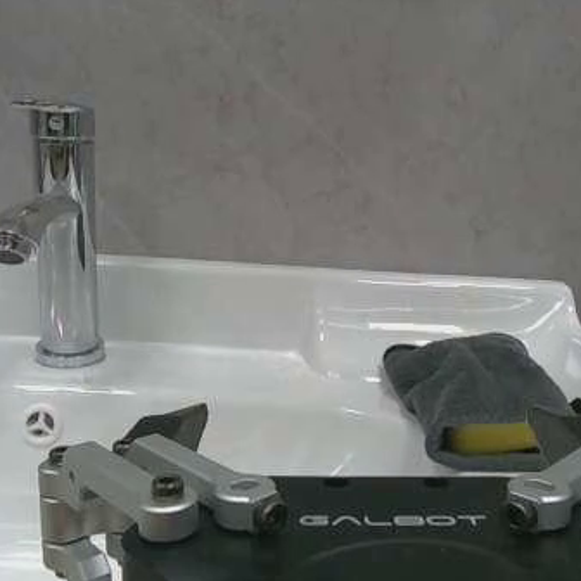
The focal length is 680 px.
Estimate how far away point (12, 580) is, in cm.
43.9
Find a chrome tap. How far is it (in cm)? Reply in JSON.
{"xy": [51, 223], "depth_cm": 44.0}
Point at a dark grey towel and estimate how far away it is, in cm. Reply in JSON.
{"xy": [476, 379], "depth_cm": 42.5}
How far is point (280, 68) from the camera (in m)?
0.551
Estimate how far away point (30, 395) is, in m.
0.467
